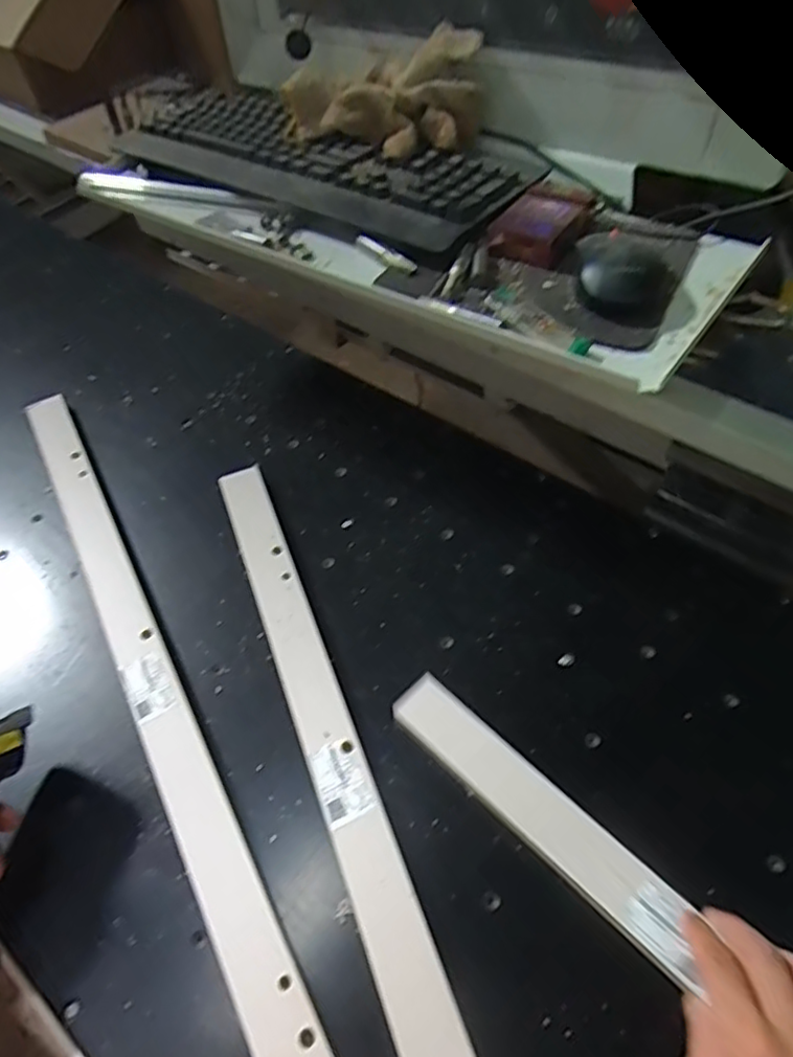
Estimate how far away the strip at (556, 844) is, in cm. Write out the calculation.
Edge pixels: (403, 692), (693, 959)
Physical span ≈ 28.1 cm
Span in the image = sqrt((693 - 403)^2 + (959 - 692)^2) = 394 px
Focal length ≈ 660 px
Depth = focal length * physical span / span in the image = 660 * 28.1 / 394 = 47.1 cm
